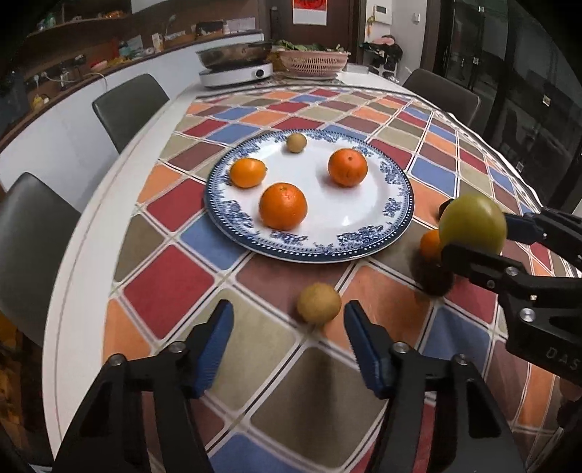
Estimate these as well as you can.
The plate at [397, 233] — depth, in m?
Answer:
0.171 metres or so.
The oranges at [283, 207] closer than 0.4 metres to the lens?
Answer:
Yes.
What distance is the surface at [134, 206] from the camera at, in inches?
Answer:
Roughly 8.8 inches.
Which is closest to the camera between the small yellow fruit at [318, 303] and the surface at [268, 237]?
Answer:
Should be the small yellow fruit at [318, 303].
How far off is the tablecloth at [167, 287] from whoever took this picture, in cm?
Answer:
16.1 centimetres, roughly.
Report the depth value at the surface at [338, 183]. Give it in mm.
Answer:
Roughly 226 millimetres.
